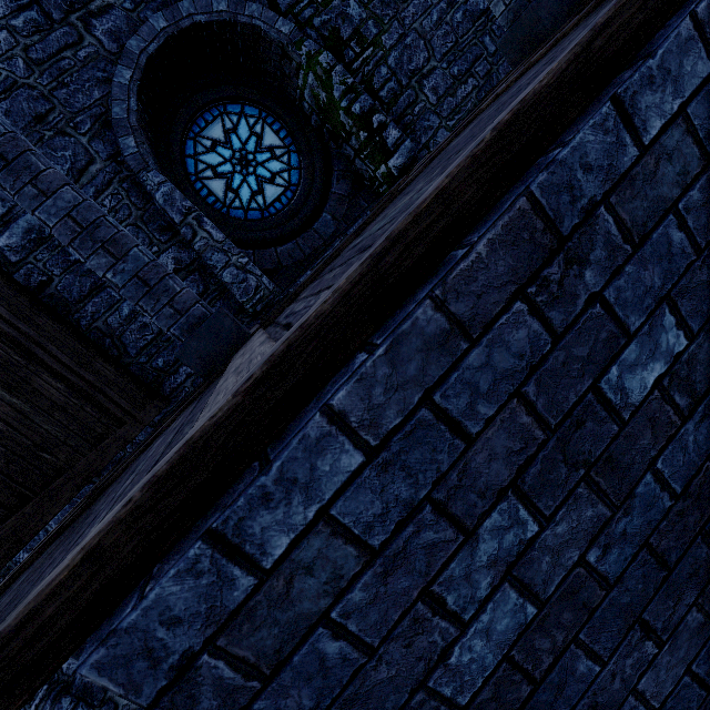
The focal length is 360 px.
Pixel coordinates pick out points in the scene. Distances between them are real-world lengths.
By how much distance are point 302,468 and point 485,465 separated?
49 centimetres

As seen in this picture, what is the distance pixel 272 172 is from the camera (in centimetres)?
667

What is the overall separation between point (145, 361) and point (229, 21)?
203 inches

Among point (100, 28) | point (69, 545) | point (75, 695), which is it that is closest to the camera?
point (69, 545)

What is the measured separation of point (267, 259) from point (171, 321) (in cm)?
391

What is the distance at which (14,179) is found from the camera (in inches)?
101

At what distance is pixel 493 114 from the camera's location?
6.11 ft

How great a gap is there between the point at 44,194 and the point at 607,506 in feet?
12.4

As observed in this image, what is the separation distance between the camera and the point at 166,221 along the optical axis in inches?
208

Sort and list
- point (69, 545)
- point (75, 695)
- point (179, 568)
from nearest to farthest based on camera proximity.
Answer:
point (179, 568) < point (69, 545) < point (75, 695)

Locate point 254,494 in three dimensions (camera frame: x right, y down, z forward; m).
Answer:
(-0.23, 0.31, 0.80)

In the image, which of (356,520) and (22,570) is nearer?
(356,520)

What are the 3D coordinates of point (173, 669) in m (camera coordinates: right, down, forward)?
(-0.40, 0.70, 0.79)

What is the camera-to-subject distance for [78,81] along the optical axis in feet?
15.9

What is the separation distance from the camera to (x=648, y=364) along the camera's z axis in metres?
1.08

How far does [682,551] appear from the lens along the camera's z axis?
3.97ft

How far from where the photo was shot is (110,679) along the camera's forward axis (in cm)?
75

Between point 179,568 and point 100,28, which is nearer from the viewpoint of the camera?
point 179,568

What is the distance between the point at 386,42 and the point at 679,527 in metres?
7.46

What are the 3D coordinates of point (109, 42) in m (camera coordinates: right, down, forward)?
(-3.38, -4.30, 4.88)

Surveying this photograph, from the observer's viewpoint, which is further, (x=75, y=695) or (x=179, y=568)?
(x=75, y=695)

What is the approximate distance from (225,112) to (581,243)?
7354 millimetres

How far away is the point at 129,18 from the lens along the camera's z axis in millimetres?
4918
